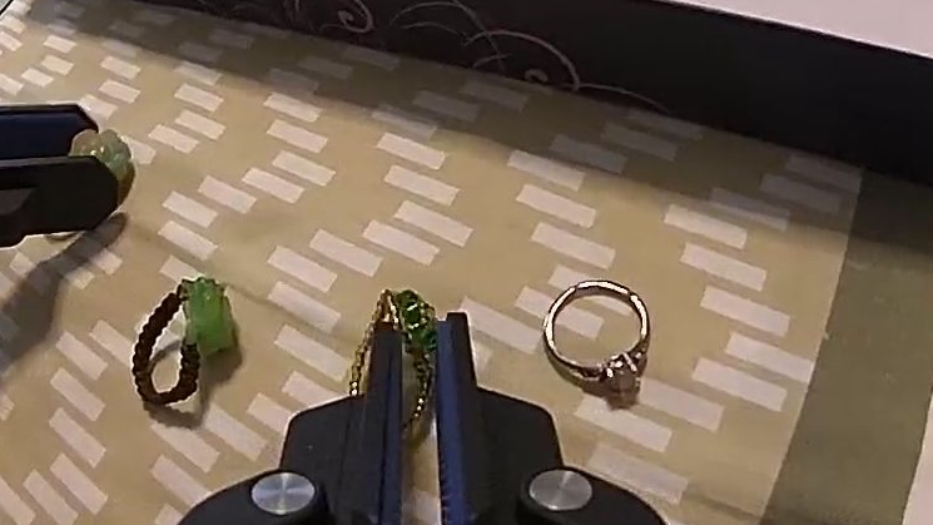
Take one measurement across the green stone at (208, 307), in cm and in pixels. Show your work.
Real span ≈ 1.4 cm
Edge pixels: (207, 277), (211, 353)
Span in pixels = √((211 − 207)² + (353 − 277)²) = 76 px
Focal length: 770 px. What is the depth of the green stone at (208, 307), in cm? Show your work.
Depth = focal length × real span ÷ span in pixels = 770 × 1.4 ÷ 76 = 14.2 cm
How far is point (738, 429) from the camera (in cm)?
11.1
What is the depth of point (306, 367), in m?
0.14
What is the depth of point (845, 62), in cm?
11.7
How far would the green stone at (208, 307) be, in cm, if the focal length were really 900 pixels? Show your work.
Depth = focal length × real span ÷ span in pixels = 900 × 1.4 ÷ 76 = 16.6 cm
